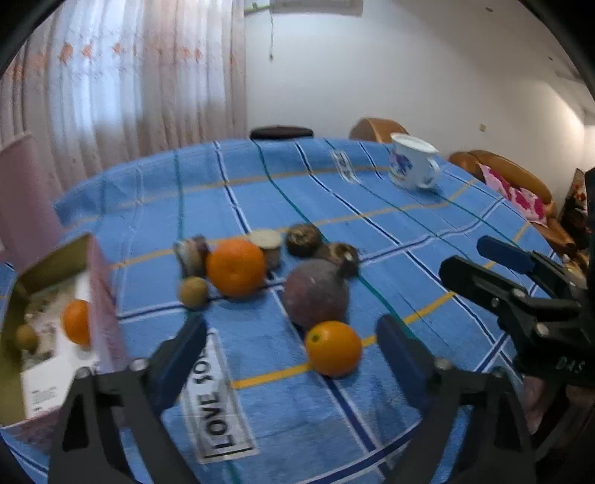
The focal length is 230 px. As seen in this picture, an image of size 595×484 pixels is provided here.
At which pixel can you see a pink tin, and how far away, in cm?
(100, 298), 13.2 cm

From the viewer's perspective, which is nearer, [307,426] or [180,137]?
[307,426]

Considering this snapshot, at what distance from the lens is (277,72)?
1853mm

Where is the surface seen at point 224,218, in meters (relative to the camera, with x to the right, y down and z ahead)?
(-0.085, -0.046, 0.280)

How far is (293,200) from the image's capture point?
0.323 meters

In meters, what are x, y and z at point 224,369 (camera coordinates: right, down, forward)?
(-0.044, 0.076, 0.133)

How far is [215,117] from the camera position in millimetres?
1667

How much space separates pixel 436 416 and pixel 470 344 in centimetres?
15.3

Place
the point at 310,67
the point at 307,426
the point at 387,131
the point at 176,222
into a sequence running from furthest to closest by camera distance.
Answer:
1. the point at 310,67
2. the point at 387,131
3. the point at 176,222
4. the point at 307,426

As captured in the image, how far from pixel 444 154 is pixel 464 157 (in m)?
0.431

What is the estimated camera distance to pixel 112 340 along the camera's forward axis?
116mm

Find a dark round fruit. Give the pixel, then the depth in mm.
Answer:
(315, 293), 139 mm

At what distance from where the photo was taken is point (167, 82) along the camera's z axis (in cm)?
96.4

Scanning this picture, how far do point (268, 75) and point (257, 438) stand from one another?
270.7cm

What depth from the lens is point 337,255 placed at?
0.200m

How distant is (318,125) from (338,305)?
8.279 ft

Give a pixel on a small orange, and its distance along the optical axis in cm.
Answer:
(334, 348), 11.8 cm

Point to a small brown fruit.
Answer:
[27,336]

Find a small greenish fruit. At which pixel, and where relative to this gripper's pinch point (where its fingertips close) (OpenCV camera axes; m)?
[193, 292], offset (-0.076, -0.005, 0.034)

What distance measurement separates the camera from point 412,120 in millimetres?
1973

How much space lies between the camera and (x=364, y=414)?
108mm
